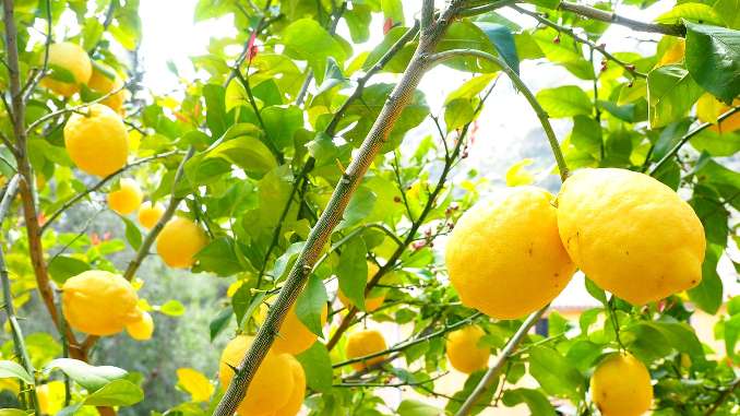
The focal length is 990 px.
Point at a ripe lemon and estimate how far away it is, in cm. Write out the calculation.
Location: (630, 234)
Edge pixels: (562, 187), (699, 281)
Size in the image = √((699 − 562)² + (281 − 187)²) = 166 px
True size ≈ 9.4 cm
Depth = focal length × true size / size in the image = 990 × 9.4 / 166 = 56.1 cm
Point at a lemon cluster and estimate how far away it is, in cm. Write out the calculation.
Location: (572, 238)
Edge pixels: (445, 258), (703, 229)
Size in the image = √((703 − 445)² + (258 − 229)²) = 260 px
True size ≈ 15.3 cm
Depth = focal length × true size / size in the image = 990 × 15.3 / 260 = 58.3 cm
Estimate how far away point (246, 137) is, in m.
0.81
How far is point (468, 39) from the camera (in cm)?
70.8
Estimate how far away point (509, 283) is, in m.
0.60
